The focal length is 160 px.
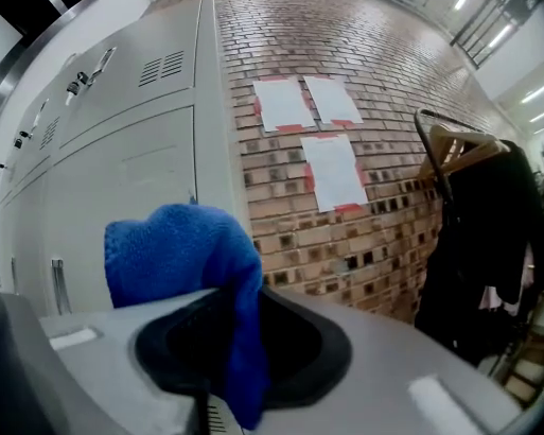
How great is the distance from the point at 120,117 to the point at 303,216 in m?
0.55

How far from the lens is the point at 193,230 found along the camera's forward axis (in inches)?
3.49

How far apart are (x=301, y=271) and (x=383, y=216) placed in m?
0.40

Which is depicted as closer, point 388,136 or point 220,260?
point 220,260

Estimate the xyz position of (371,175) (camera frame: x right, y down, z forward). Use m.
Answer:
(0.422, -0.168, 0.622)

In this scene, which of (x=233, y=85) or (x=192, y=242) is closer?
(x=192, y=242)

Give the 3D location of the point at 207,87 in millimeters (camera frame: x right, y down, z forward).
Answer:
(-67, -145, 136)

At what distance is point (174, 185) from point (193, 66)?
0.17 meters

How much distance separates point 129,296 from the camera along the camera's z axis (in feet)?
0.22

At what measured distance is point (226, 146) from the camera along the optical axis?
130 millimetres

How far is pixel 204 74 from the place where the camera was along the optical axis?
138 mm

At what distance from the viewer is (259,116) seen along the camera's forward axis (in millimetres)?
595

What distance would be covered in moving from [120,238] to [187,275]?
0.160 ft

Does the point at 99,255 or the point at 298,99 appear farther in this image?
the point at 298,99

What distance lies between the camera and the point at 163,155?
0.12 m

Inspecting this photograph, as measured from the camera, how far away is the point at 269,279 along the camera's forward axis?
1.769 feet

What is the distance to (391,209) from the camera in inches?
24.33
